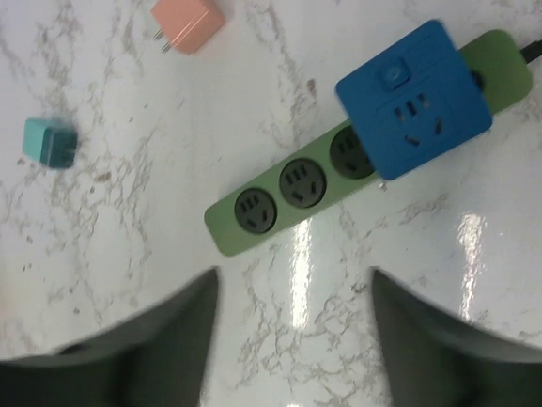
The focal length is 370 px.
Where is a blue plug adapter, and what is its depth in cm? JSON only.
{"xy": [414, 102], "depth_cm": 17.9}
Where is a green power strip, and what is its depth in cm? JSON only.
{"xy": [495, 61], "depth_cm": 21.6}
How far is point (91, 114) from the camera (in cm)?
37.0
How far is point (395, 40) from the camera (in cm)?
25.9
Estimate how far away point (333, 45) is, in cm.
27.5
